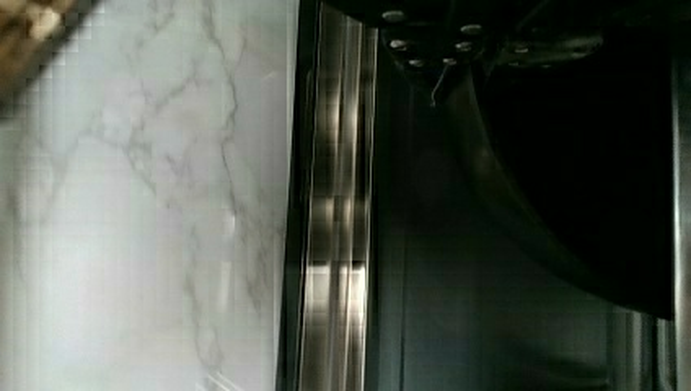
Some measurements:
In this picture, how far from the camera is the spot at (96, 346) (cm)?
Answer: 23.0 cm.
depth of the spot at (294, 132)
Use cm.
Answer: 24.1 cm.
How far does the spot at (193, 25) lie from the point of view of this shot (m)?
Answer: 0.259 m.
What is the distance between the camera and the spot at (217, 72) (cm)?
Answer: 26.1 cm.
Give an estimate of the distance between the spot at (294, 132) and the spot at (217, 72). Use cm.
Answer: 5.7 cm.
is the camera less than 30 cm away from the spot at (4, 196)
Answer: Yes.
